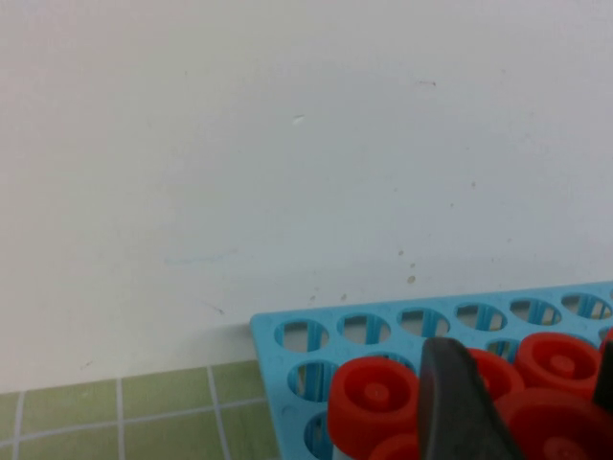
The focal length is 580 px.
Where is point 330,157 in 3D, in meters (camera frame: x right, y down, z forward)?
(0.012, -0.040, 0.297)

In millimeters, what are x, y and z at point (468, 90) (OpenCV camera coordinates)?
(82, -74, 299)

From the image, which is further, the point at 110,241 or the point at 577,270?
the point at 577,270

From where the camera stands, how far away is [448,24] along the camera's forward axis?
27.9 cm

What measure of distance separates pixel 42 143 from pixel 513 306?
25.6 centimetres

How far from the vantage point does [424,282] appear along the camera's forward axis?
35.4 centimetres

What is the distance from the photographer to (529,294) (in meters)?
0.333

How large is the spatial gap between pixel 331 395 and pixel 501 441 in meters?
0.100

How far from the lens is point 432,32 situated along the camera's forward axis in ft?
0.915

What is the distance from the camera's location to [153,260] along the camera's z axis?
299 millimetres

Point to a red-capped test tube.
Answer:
(550, 422)

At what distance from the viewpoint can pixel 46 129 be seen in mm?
255

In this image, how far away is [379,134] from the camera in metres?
0.298

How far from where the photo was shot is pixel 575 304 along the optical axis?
1.117 ft

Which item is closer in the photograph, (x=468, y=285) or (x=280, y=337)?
(x=280, y=337)

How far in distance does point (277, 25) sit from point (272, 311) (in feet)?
0.512

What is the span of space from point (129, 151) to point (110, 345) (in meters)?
0.111

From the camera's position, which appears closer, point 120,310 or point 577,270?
point 120,310
